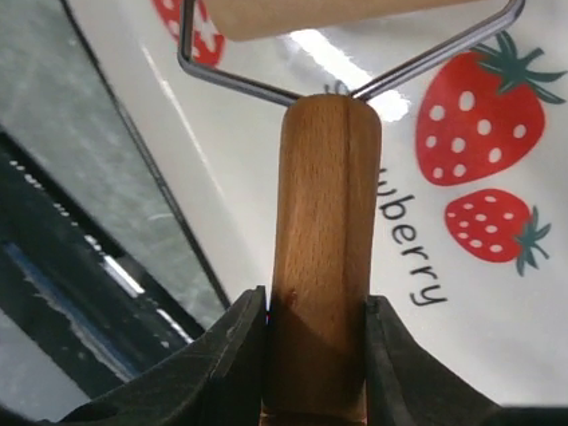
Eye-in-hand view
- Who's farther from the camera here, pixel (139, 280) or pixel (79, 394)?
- The more distant is pixel (79, 394).
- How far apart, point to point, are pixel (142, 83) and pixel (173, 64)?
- It's about 2.1 cm.
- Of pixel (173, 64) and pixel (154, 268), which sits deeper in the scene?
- Pixel (154, 268) is further.
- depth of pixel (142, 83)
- It's roughly 28.9 cm from the lens.
